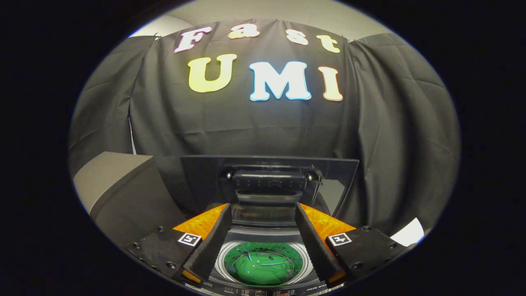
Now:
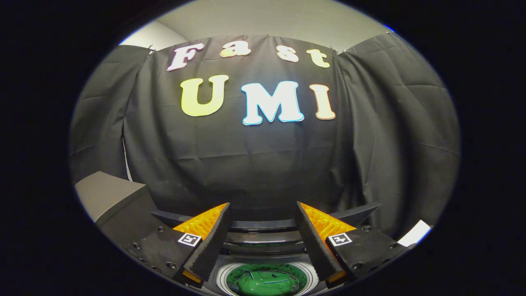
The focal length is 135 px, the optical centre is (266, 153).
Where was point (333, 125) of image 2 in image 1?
[339, 106]
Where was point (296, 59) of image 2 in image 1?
[305, 42]
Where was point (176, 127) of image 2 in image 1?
[184, 103]
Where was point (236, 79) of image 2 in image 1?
[244, 58]
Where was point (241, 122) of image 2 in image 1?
[248, 98]
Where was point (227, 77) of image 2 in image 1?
[235, 56]
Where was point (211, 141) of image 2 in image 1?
[217, 116]
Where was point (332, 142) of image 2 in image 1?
[337, 123]
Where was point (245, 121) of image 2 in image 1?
[252, 97]
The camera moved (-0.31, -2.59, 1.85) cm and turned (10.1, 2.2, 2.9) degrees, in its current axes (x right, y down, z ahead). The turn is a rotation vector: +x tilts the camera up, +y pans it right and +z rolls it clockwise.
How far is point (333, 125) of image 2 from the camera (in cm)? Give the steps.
In image 1: (339, 106)
Lens distortion: too large to triangulate
Depth by eye ≈ 82.0 cm
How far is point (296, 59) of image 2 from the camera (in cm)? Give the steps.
In image 1: (305, 42)
Lens distortion: too large to triangulate
Depth by eye ≈ 74.7 cm
